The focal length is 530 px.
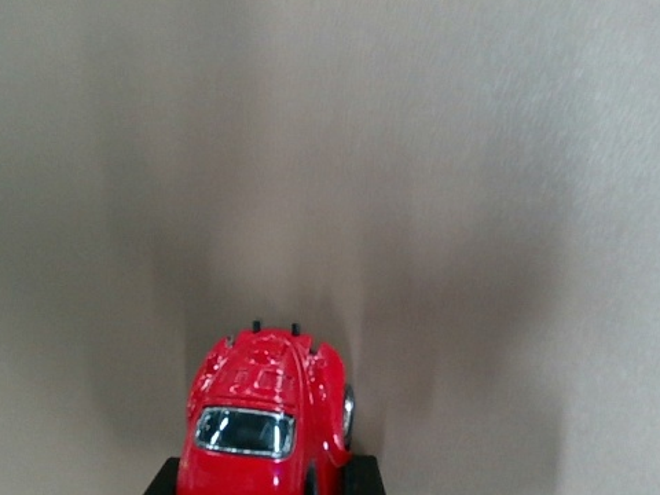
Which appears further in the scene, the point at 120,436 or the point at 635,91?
the point at 120,436

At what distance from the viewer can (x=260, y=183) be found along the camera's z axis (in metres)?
0.154

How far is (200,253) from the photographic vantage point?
0.161 m

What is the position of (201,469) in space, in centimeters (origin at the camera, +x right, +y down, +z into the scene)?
(-3.1, 5.3, 12.3)

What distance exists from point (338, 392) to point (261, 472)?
1.25 inches

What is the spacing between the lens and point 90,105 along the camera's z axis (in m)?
0.165

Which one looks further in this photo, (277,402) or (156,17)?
(156,17)

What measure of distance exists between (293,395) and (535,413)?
66mm

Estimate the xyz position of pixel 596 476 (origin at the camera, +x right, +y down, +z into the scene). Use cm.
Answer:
(7.0, 6.1, 14.0)

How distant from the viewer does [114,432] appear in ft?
0.572

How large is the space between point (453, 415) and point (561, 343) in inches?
1.38

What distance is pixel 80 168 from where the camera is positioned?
16.8 centimetres

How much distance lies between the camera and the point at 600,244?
0.445 ft

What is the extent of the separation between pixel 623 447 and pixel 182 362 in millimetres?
127

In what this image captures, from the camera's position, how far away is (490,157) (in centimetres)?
14.0

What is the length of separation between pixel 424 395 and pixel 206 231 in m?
0.079

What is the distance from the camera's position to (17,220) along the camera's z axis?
0.176 metres

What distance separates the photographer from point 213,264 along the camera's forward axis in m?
0.160

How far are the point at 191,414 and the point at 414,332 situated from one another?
6.4 cm

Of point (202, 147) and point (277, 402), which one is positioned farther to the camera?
point (202, 147)

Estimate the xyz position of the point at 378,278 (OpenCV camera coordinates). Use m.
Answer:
(0.013, 0.009, 0.149)
